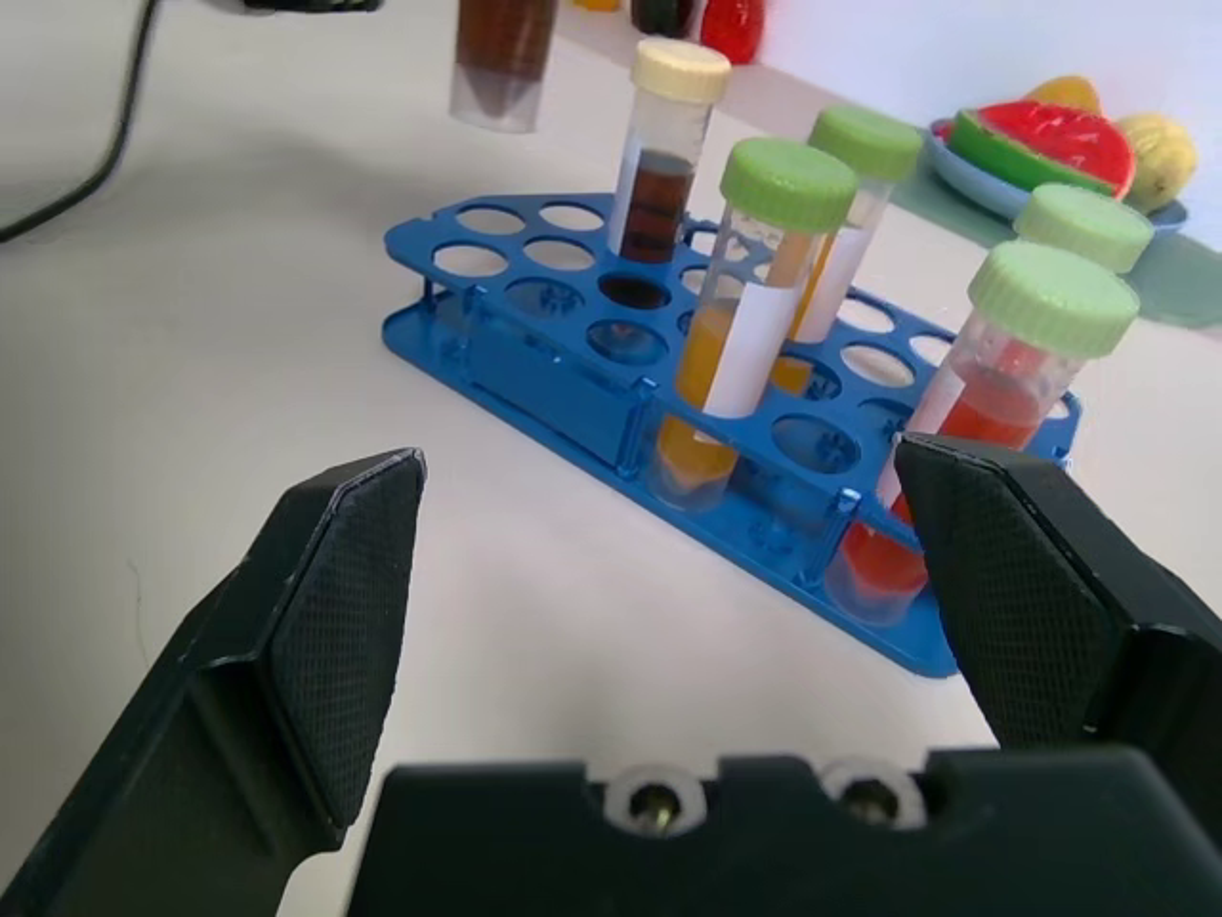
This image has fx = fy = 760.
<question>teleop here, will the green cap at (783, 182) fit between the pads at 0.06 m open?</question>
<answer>Yes.</answer>
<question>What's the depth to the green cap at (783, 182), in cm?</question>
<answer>Roughly 18.8 cm.</answer>
